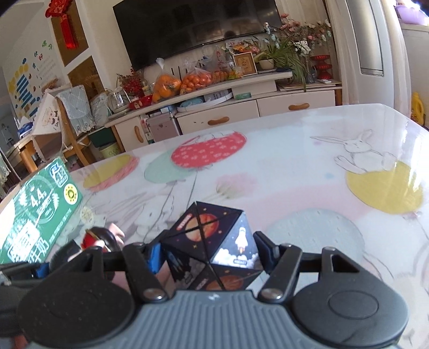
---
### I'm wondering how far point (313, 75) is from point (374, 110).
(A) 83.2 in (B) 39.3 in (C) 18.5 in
(B) 39.3 in

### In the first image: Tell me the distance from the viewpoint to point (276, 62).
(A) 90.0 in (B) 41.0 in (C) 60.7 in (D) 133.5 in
(B) 41.0 in

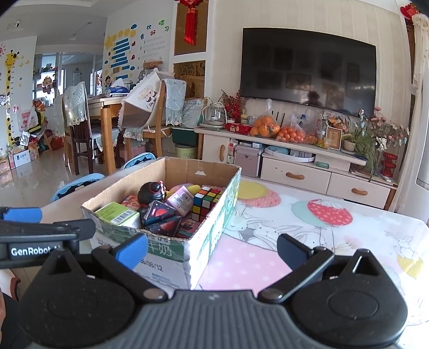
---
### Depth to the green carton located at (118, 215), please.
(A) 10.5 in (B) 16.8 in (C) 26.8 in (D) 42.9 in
(A) 10.5 in

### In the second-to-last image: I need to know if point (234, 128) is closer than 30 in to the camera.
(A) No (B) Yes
(B) Yes

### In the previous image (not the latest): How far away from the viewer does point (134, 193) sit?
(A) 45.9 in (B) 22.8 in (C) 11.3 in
(C) 11.3 in

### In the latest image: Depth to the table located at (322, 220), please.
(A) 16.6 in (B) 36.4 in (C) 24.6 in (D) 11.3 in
(A) 16.6 in

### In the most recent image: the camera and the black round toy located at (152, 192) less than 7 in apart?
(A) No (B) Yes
(A) No

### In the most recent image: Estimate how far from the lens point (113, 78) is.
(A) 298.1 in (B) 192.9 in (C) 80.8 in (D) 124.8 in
(C) 80.8 in

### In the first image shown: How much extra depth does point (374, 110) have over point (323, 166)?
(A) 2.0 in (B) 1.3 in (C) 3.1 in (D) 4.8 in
(C) 3.1 in

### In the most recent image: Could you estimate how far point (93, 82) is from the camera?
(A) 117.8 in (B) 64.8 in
(A) 117.8 in

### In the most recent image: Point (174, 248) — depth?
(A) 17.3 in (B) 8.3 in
(B) 8.3 in

